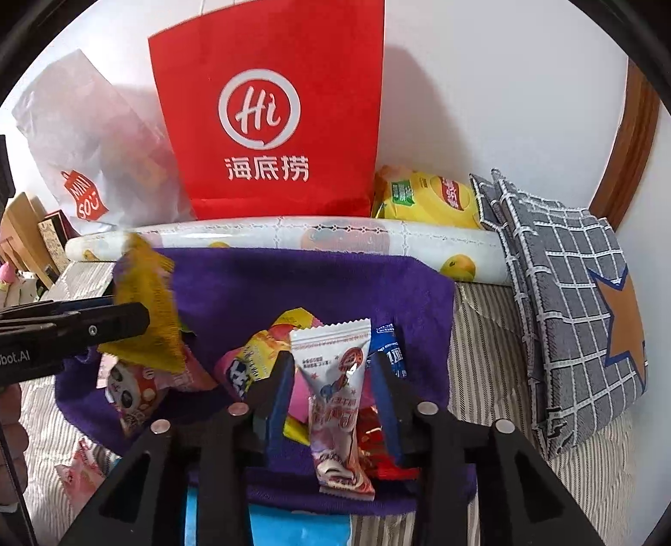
**Give me the range from the camera to point (316, 435). Use mm. Tell me briefly.**
I'd say 120 mm.

**Give me the range from the camera to the white bar wrapper at (337, 388). Use mm. Tell me briefly.**
I'd say 117 mm.

**Give me the range from the camera to point (312, 302). Use mm. Tell me briefly.**
I'd say 244 mm.

**Give me the range from the camera to point (470, 104). Use mm. Tell me briefly.**
I'd say 277 mm.

**Give me the range from the camera to the pink-and-yellow bag at (255, 363). Use mm. Tell me briefly.**
I'd say 146 mm.

